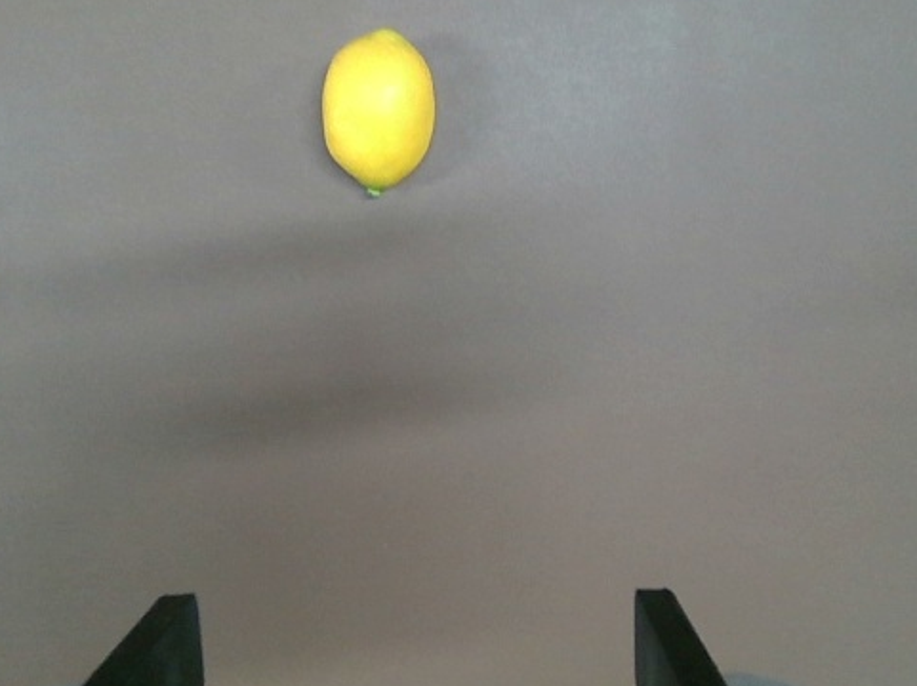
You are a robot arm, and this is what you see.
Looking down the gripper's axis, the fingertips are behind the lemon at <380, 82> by 25cm.
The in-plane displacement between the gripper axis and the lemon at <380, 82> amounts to 3cm left and 17cm up.
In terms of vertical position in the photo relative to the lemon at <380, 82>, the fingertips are further down.
